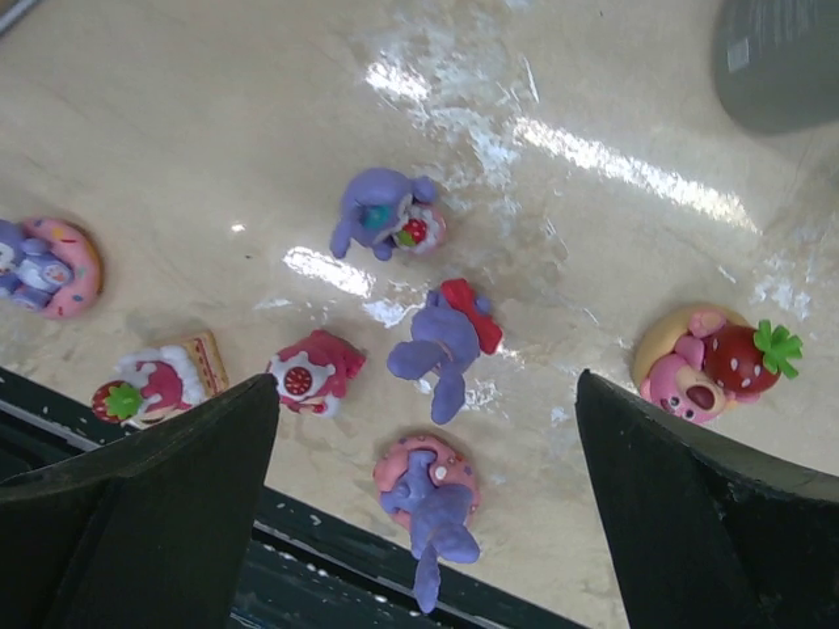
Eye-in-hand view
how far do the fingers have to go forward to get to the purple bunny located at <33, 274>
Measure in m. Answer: 0.128 metres.
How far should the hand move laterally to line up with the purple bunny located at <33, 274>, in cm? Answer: Left 22.8 centimetres.
